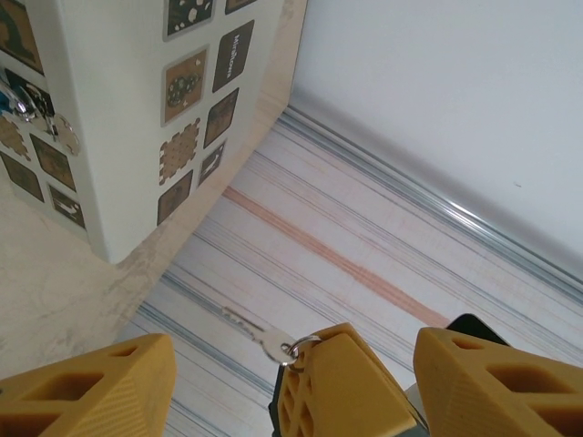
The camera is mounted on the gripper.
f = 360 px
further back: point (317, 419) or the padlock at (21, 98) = padlock at (21, 98)
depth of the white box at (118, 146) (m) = 0.173
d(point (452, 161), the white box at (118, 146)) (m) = 0.784
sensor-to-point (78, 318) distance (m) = 0.443
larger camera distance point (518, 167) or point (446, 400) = point (518, 167)
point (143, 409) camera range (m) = 0.077
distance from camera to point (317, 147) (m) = 0.857
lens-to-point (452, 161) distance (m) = 0.804
